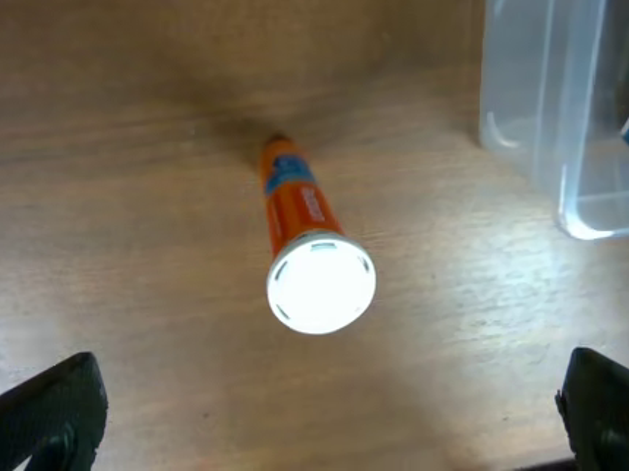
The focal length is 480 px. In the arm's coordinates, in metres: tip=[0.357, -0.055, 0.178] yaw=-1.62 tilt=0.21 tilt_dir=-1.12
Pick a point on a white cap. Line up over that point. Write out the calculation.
White cap: at (322, 275)
Going straight down, the gripper lands at: (303, 262)
Offset right in the image ~ 0.005 m
Offset up in the image ~ -0.005 m
Image right, in the arm's axes = (cos(yaw), sin(yaw)) = (cos(-1.62), sin(-1.62)) = (-0.049, -0.999)
Image up, in the arm's axes = (-sin(yaw), cos(yaw)) = (0.999, -0.049)
Move = offset right * image right + offset up * image up = 0.005 * (-0.049, -0.999) + (-0.005) * (0.999, -0.049) = (-0.005, -0.005) m
Target = tip + move = (0.357, -0.055) + (-0.005, -0.005) = (0.352, -0.060) m
Distance to move = sqrt((-0.005)**2 + (-0.005)**2) = 0.007 m
Already lined up (within 0.02 m)? 0.007 < 0.02, so yes
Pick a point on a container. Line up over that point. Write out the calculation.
Container: at (591, 3)
Going straight down, the gripper lands at: (303, 262)
Offset right in the image ~ 0.115 m
Offset up in the image ~ 0.077 m
Image right, in the arm's axes = (cos(yaw), sin(yaw)) = (cos(-1.62), sin(-1.62)) = (-0.049, -0.999)
Image up, in the arm's axes = (-sin(yaw), cos(yaw)) = (0.999, -0.049)
Move = offset right * image right + offset up * image up = 0.115 * (-0.049, -0.999) + 0.077 * (0.999, -0.049) = (0.071, -0.119) m
Target = tip + move = (0.357, -0.055) + (0.071, -0.119) = (0.428, -0.174) m
Distance to move = sqrt(0.071**2 + (-0.119)**2) = 0.139 m
Already lined up (within 0.02 m)? 0.139 >= 0.02, so no
